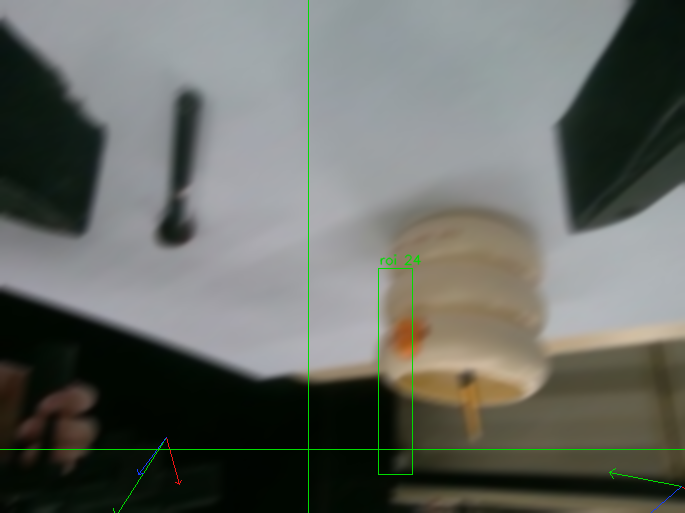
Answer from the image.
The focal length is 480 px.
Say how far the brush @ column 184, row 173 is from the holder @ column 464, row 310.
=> 7.1 in.
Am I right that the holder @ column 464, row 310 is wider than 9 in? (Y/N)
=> N.
